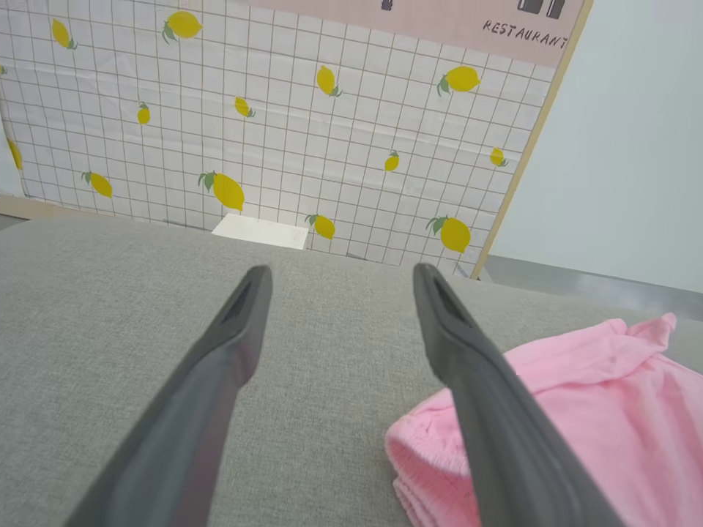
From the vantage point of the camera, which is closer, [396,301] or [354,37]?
[396,301]

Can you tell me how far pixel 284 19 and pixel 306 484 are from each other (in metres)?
0.793

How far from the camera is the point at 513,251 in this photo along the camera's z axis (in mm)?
1129

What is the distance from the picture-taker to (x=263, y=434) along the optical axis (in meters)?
0.214

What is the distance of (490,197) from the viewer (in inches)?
34.34

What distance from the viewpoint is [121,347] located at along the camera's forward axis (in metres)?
0.246

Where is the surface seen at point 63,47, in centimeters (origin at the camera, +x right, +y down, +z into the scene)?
(-63.8, -47.9, 70.5)

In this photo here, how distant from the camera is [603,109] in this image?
0.901m

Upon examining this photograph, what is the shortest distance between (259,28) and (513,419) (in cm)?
83.8

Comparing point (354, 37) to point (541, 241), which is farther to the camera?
point (541, 241)

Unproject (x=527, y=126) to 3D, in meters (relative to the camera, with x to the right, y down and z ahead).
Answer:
(0.387, -0.304, 0.790)

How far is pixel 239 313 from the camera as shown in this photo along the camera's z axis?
0.087 meters

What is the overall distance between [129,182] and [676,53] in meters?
1.380

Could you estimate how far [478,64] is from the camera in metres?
0.728

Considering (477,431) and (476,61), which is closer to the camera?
(477,431)

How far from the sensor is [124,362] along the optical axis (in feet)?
0.774

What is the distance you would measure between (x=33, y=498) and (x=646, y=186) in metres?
1.330
